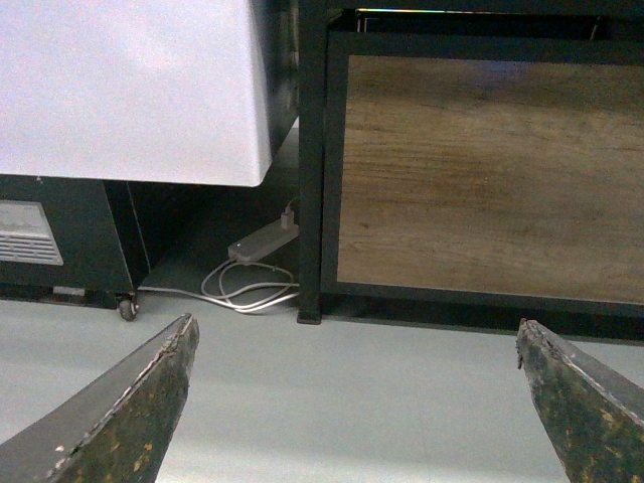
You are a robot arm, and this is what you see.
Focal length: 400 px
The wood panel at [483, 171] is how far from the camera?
0.643 m

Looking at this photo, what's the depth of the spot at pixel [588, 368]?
0.079 m

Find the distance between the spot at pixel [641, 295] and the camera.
0.739 m

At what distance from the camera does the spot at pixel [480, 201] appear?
0.671 m

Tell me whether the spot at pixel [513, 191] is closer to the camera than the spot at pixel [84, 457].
no

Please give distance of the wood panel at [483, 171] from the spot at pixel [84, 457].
0.672 m

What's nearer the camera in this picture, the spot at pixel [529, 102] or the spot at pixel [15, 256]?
the spot at pixel [529, 102]

